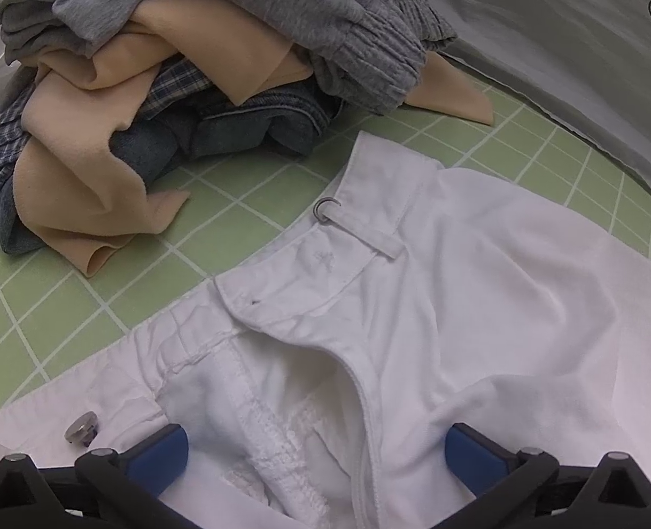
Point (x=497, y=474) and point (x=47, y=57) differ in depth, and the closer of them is point (x=497, y=474).
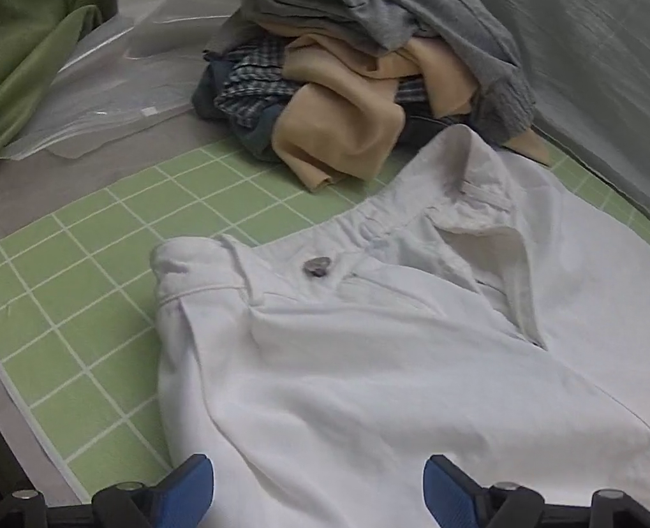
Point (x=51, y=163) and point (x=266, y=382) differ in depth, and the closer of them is point (x=266, y=382).
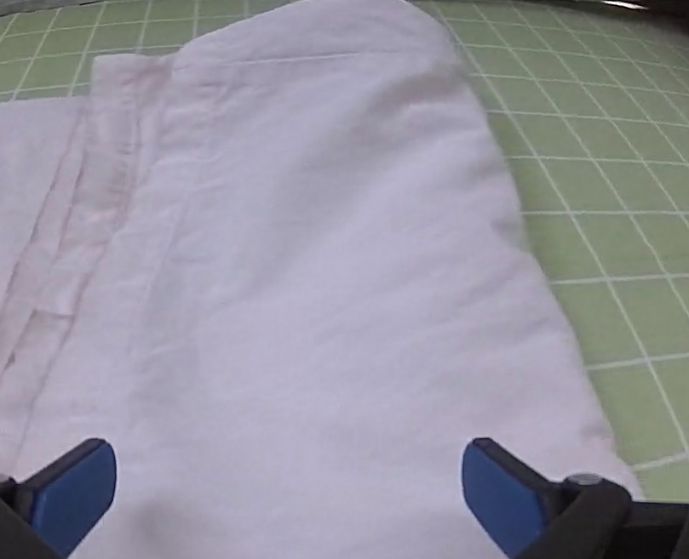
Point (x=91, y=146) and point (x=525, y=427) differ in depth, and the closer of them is point (x=525, y=427).
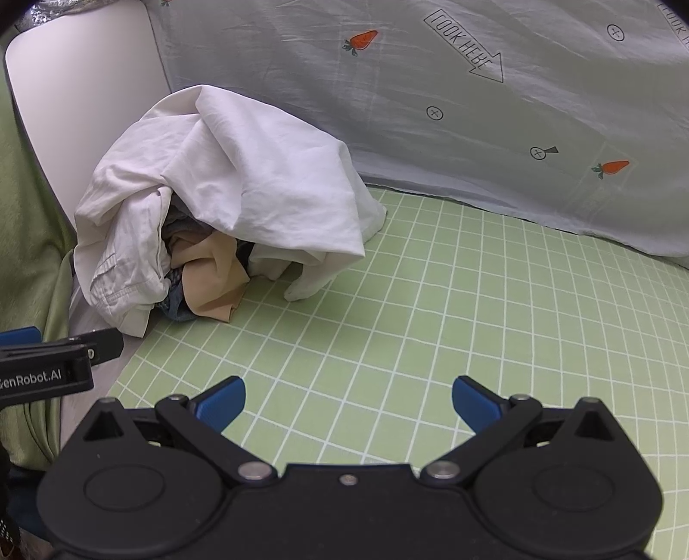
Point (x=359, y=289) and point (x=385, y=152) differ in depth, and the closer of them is point (x=359, y=289).
